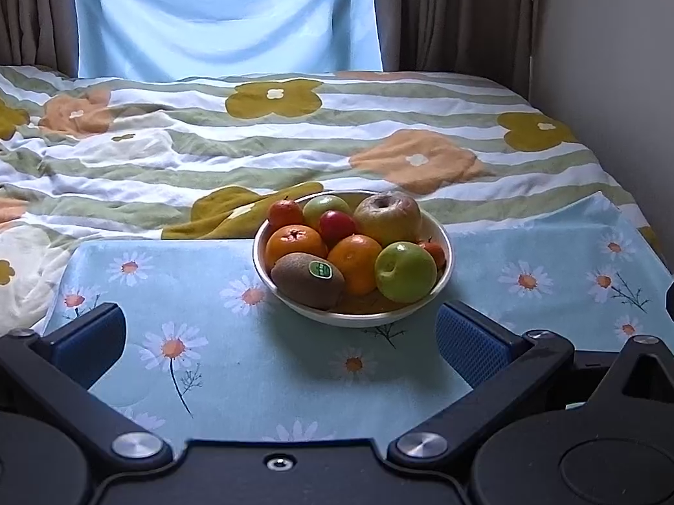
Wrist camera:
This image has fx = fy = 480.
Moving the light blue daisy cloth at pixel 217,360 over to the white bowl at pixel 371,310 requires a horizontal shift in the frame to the right.
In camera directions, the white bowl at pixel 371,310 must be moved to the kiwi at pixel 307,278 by 2.4in to the left, 1.3in up and 0.7in back.
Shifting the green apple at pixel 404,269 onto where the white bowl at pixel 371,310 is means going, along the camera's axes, 0.8in to the left, 1.7in down and 1.2in forward.
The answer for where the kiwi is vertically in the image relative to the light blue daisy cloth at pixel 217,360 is up.
